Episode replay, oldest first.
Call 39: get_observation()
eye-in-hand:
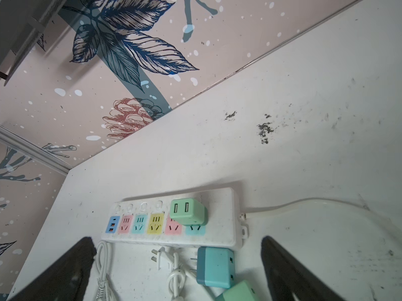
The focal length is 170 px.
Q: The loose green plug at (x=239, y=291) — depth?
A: 19 cm or so.
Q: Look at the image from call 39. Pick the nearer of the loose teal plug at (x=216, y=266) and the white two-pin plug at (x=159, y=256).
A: It looks like the loose teal plug is nearer.
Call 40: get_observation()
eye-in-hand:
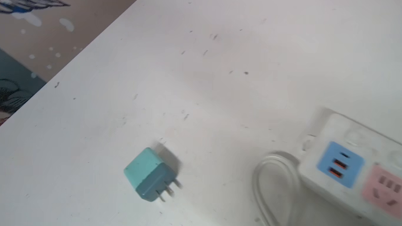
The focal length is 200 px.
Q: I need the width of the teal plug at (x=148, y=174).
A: I'd put it at 5 cm.
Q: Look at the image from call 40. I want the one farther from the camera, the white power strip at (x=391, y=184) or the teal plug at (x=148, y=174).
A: It would be the teal plug.
